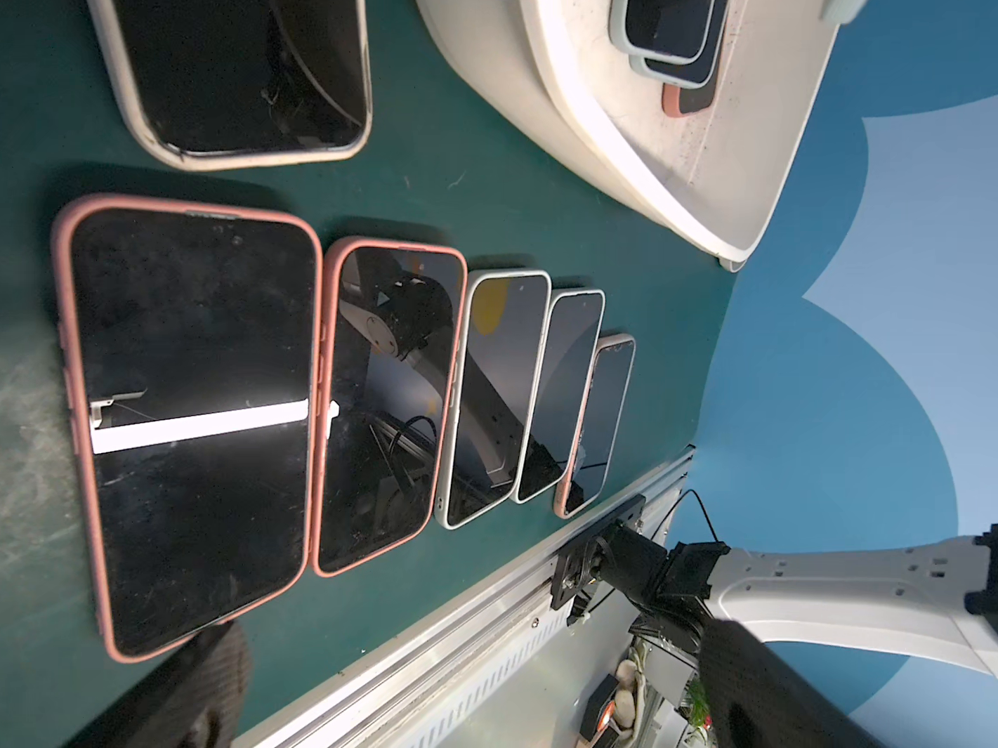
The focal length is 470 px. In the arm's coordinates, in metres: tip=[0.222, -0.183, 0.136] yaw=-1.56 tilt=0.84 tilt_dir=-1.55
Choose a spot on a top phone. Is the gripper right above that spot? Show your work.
Top phone: pixel (187, 284)
Spot straight below the gripper: (228, 411)
Error right in the picture ≈ -0.002 m
Error up in the picture ≈ 0.044 m
Picture right, in the arm's axes = (cos(yaw), sin(yaw)) = (cos(-1.56), sin(-1.56)) = (0.011, -1.000)
Picture up, in the arm's axes = (-sin(yaw), cos(yaw)) = (1.000, 0.011)
Move = error right × picture right + error up × picture up = -0.002 × (0.011, -1.000) + 0.044 × (1.000, 0.011) = (0.044, 0.002) m
Goal = tip + move = (0.222, -0.183) + (0.044, 0.002) = (0.266, -0.181) m
Length of the move = √(0.044² + 0.002²) = 0.044 m
Lined up (within 0.02 m)? 0.044 ≥ 0.02, so no
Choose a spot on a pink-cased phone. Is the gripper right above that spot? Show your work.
Pink-cased phone: pixel (89, 205)
Spot straight below the gripper: (228, 411)
Error right in the picture ≈ -0.019 m
Error up in the picture ≈ 0.068 m
Picture right, in the arm's axes = (cos(yaw), sin(yaw)) = (cos(-1.56), sin(-1.56)) = (0.011, -1.000)
Picture up, in the arm's axes = (-sin(yaw), cos(yaw)) = (1.000, 0.011)
Move = error right × picture right + error up × picture up = -0.019 × (0.011, -1.000) + 0.068 × (1.000, 0.011) = (0.068, 0.020) m
Goal = tip + move = (0.222, -0.183) + (0.068, 0.020) = (0.290, -0.163) m
Length of the move = √(0.068² + 0.020²) = 0.071 m
Lined up (within 0.02 m)? 0.071 ≥ 0.02, so no
